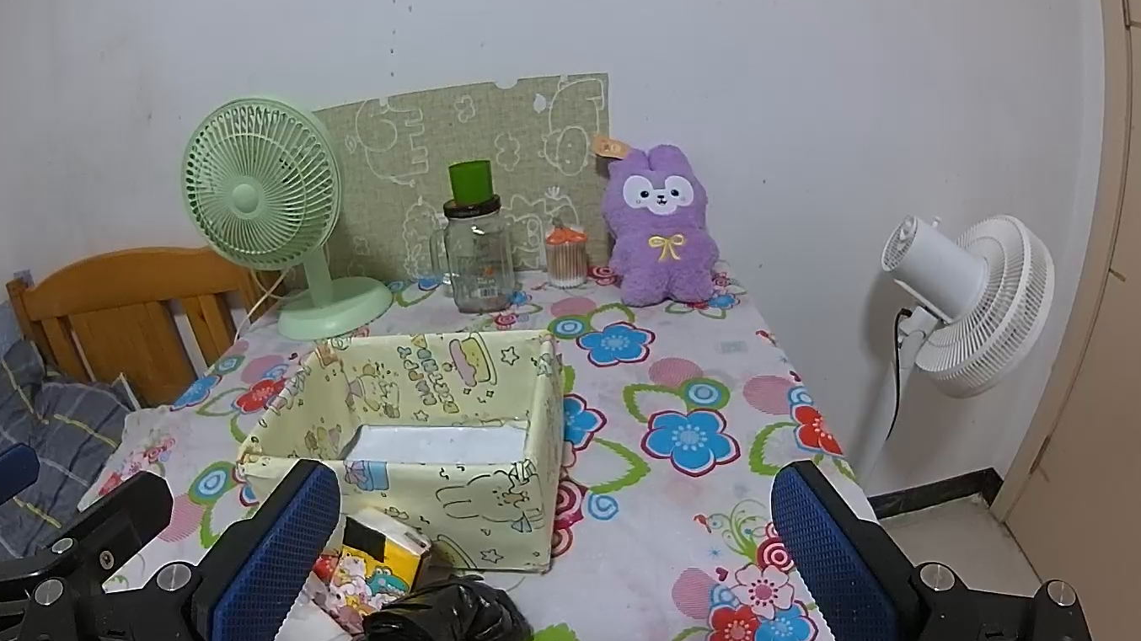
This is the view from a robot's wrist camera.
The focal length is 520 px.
> in this photo, which way does the purple plush bunny at <665, 254> have to slide to end up at the green desk fan at <257, 171>: right or left?
left
> Consider the pale yellow fabric box at <486, 517>. Is the purple plush bunny at <665, 254> to its right or its left in the image?
right
> Answer right or left: where is the white floor fan at <982, 289> relative to the green desk fan at <257, 171> in the photo?
right
> Hey, quick question: would the purple plush bunny at <665, 254> be too wide for the gripper if the fingers open to 7 centimeters?
yep
> In camera depth, does carrying the pale yellow fabric box at <486, 517> to the white floor fan at <982, 289> take it farther from the lens or closer to the lens?
farther
> Taking the green desk fan at <257, 171> as the reference, is the pale yellow fabric box at <486, 517> closer or farther from the camera's point of view?
closer
> relative to the white floor fan at <982, 289>, is the green desk fan at <257, 171> down or up in the photo
up
